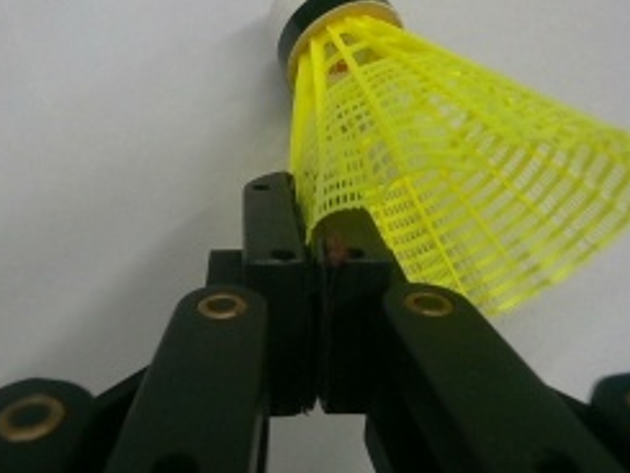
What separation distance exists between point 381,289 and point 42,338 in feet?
0.221

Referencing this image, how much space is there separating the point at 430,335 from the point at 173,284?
6.0cm

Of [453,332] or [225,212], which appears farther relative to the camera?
[225,212]

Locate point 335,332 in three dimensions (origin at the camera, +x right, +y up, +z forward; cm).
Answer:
(0.3, -1.5, 8.8)

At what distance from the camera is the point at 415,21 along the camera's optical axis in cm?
15.2

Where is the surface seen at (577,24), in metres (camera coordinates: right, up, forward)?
(0.072, 0.059, 0.163)

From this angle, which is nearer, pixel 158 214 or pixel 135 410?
pixel 135 410

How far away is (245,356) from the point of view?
6.9 centimetres

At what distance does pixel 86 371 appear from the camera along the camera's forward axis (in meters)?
0.105

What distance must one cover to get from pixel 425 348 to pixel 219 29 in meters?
0.102

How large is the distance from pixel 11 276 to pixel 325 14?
80mm

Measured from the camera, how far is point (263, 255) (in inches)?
3.46

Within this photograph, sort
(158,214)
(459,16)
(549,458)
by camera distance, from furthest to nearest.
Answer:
1. (459,16)
2. (158,214)
3. (549,458)

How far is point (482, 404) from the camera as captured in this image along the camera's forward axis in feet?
0.204

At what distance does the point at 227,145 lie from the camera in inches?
5.06

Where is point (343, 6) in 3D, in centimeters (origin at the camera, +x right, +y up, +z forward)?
(0.5, 4.2, 10.4)

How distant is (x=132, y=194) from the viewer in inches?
4.72

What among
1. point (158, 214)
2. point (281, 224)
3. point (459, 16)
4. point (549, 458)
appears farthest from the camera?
point (459, 16)

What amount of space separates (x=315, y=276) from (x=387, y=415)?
0.024 metres

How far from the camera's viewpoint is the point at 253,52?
139 millimetres

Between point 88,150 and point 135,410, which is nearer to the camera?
point 135,410

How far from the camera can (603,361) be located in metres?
0.129

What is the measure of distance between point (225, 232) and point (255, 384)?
0.061 m
